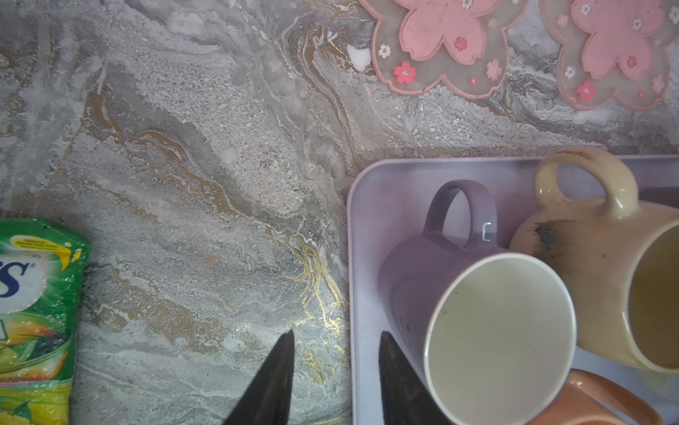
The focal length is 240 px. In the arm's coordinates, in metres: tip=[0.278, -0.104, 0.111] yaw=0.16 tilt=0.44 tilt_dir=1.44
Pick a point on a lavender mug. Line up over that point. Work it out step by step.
Lavender mug: pixel (495, 331)
Going straight down, the gripper lands at: (317, 269)
Gap right in the picture ≈ 0.119 m
Gap up in the picture ≈ -0.031 m
Picture right, in the arm's axes = (cos(yaw), sin(yaw)) = (cos(0.16), sin(0.16)) = (0.987, 0.159)
Picture up, in the arm's axes = (-sin(yaw), cos(yaw)) = (-0.159, 0.987)
Move = gap right × picture right + gap up × picture up = 0.119 × (0.987, 0.159) + (-0.031) × (-0.159, 0.987) = (0.122, -0.012) m
Target = tip + move = (0.278, -0.104) + (0.122, -0.012) = (0.400, -0.116) m
Length of the move = √(0.122² + (-0.012)²) = 0.123 m
Lined up already (within 0.02 m)? 0.123 ≥ 0.02, so no
